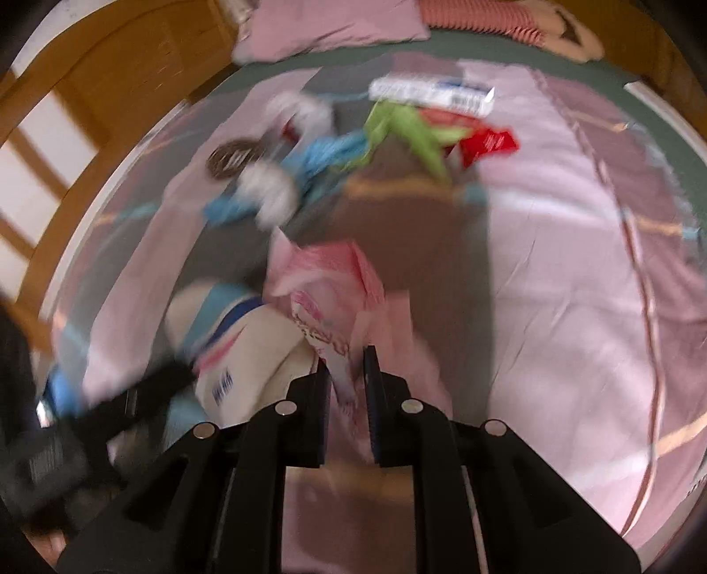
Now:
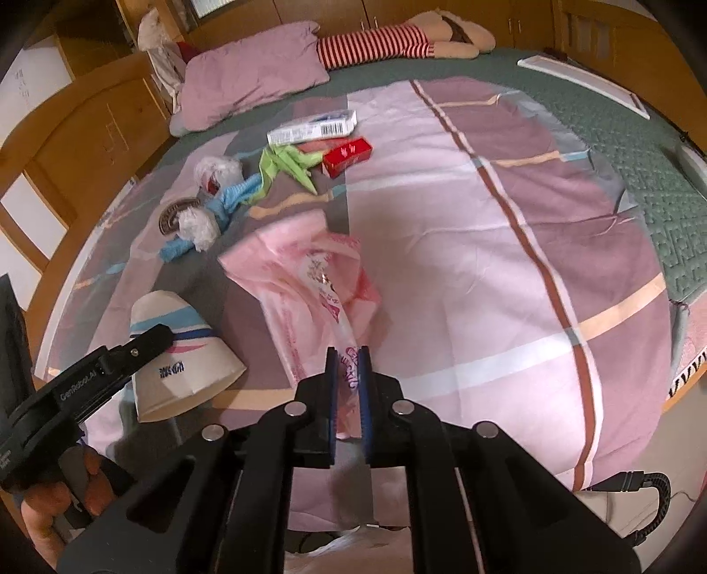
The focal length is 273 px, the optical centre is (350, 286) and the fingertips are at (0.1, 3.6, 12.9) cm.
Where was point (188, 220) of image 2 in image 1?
[255, 183]
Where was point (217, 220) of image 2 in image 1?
[295, 187]
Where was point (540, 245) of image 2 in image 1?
[660, 346]
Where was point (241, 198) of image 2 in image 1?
[333, 161]
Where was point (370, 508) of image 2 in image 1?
out of view
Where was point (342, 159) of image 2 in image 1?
[482, 148]
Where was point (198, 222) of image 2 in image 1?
[270, 190]
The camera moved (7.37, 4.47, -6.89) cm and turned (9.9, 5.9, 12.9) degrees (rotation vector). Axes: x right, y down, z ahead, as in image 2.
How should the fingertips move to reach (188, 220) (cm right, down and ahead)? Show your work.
Match in image 1: (255, 183)
Lens distortion: too large to triangulate
Estimated depth ~ 24.3 cm
Right of the camera ~ -17.0 cm
Down from the camera ~ -7.0 cm
From the fingertips = (right, down, depth) - fingertips = (-17.0, -7.0, 24.3) - (0.1, 3.6, 12.9) = (-17.1, -10.6, 11.4) cm
Between the fingers? no
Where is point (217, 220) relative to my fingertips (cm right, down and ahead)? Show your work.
Match in image 1: (295, 187)
Lens distortion: too large to triangulate
Estimated depth ~ 27.8 cm
Right of the camera ~ -15.2 cm
Down from the camera ~ -7.6 cm
From the fingertips = (right, down, depth) - fingertips = (-15.2, -7.6, 27.8) - (0.1, 3.6, 12.9) = (-15.3, -11.2, 14.9) cm
Between the fingers? no
